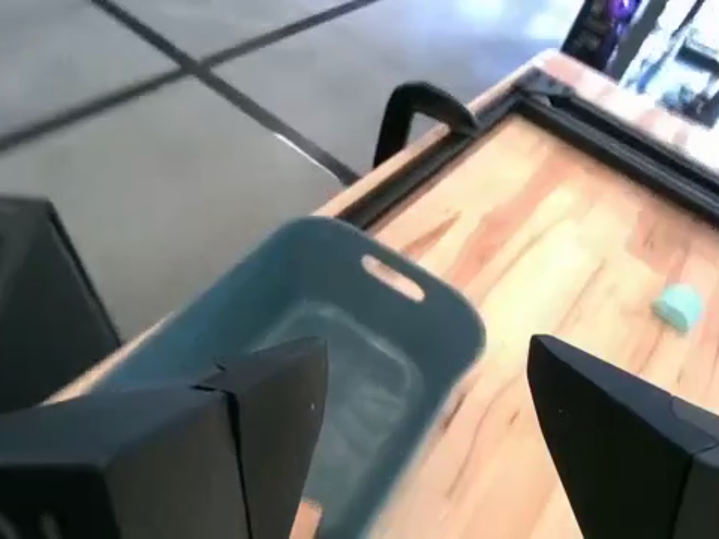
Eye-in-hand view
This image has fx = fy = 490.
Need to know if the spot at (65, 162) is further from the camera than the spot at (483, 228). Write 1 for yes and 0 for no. 1
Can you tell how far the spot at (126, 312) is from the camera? 1.25m
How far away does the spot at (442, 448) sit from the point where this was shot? 0.31m
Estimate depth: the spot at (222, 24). 2.16m
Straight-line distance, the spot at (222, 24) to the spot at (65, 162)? 1.02m
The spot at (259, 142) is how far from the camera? 1.71m
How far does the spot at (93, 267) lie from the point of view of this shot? 1.32m
